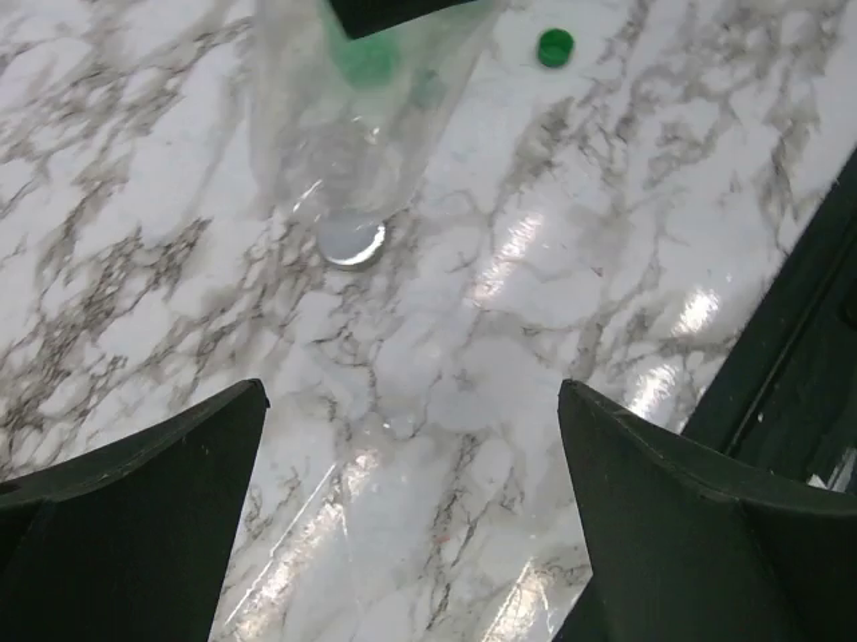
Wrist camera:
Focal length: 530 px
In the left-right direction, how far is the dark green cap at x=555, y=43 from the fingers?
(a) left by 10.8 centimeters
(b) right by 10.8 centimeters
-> (b)
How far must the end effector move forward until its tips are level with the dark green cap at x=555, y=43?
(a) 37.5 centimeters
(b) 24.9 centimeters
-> (a)
